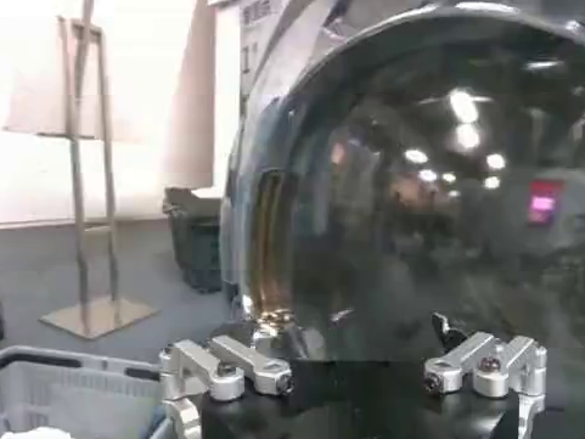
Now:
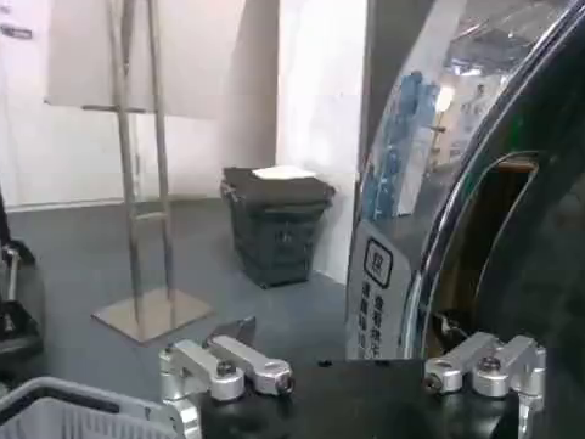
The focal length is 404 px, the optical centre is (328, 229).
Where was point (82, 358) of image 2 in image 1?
hidden
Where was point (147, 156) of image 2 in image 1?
[95, 177]
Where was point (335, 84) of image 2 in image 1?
hidden
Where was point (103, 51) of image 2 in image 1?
[58, 87]
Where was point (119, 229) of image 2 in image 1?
[62, 246]
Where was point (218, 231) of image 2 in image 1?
[161, 247]
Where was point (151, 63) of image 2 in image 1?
[100, 97]
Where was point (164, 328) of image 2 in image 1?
[109, 327]
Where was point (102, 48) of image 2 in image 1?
[57, 84]
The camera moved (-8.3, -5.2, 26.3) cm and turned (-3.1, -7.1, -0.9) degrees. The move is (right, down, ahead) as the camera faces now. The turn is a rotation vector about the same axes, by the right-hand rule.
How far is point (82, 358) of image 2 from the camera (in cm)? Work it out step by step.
Same point in image 1: hidden, so can't triangulate
Estimated depth: about 107.7 cm
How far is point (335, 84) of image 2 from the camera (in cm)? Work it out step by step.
Same point in image 1: hidden, so can't triangulate
Estimated depth: about 148.5 cm
